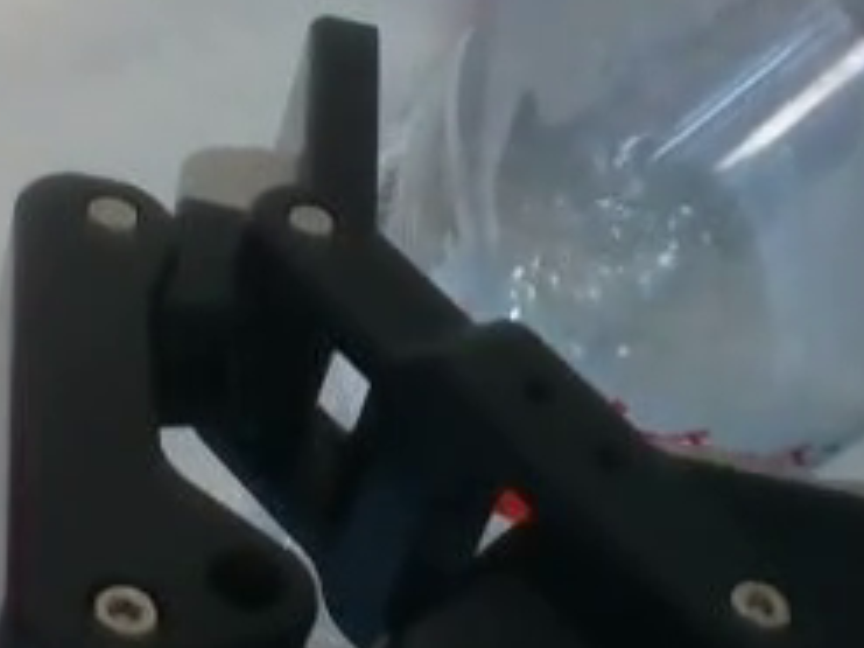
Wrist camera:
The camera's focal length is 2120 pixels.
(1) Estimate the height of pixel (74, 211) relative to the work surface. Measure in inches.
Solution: 2.9 in
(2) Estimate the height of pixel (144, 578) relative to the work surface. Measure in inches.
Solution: 4.4 in
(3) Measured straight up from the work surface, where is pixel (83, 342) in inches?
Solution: 3.5 in
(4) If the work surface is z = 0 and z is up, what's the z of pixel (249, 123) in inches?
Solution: 0.0 in
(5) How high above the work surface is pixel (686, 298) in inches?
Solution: 2.2 in
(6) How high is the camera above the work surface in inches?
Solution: 5.9 in
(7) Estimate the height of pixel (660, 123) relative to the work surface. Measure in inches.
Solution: 1.6 in
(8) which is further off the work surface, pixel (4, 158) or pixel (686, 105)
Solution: pixel (686, 105)
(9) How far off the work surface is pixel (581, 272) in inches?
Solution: 2.1 in
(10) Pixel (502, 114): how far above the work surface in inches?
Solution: 1.4 in
